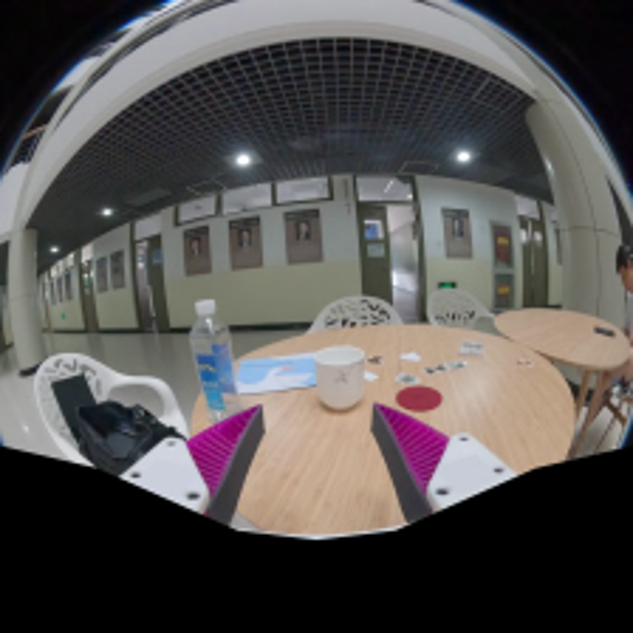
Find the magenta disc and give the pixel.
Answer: column 419, row 399
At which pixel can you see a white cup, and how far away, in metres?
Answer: column 343, row 377, 0.39 m
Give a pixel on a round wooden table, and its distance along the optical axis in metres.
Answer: column 326, row 453, 0.31 m
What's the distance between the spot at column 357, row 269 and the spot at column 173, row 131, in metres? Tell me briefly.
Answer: Approximately 3.42 m.
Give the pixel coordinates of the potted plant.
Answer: This photo doesn't show any potted plant.
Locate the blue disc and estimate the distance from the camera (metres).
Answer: There isn't a blue disc in this view.
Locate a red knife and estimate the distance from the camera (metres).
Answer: I can't find the red knife in this picture.
